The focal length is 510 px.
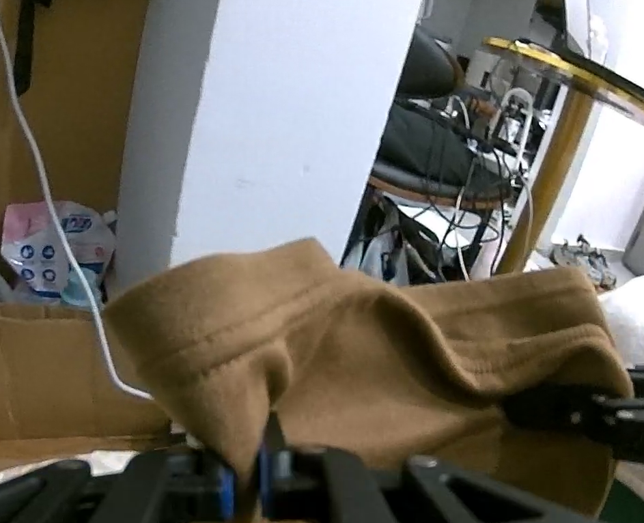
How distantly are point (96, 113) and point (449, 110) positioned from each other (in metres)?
0.669

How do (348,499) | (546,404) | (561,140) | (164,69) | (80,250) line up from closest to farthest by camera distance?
(348,499), (546,404), (164,69), (80,250), (561,140)

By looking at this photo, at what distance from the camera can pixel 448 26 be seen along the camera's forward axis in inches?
121.28

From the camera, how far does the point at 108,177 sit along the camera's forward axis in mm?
806

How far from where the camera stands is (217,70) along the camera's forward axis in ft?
1.552

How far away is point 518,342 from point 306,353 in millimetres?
110

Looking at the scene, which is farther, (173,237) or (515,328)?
(173,237)

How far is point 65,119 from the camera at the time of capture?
0.711 meters

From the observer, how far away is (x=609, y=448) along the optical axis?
185 millimetres

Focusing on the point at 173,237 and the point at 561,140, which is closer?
the point at 173,237

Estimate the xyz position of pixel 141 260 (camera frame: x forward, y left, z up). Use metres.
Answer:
(0.681, 0.254, 0.004)

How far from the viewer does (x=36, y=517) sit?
0.062 m

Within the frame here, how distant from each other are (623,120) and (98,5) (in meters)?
2.236

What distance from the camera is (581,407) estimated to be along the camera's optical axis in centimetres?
19.8

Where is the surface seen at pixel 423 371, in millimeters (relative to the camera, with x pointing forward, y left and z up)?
(195, -41, -42)

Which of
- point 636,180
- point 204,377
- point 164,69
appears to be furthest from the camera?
point 636,180

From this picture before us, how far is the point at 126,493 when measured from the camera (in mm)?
75

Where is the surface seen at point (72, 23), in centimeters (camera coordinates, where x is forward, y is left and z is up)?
(63.4, 35.7, 37.0)

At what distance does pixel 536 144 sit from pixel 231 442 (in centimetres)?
234.7

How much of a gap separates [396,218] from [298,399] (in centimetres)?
90.3

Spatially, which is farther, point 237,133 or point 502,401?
point 237,133

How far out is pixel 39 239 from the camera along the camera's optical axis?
0.755 metres

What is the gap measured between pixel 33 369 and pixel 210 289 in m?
0.555
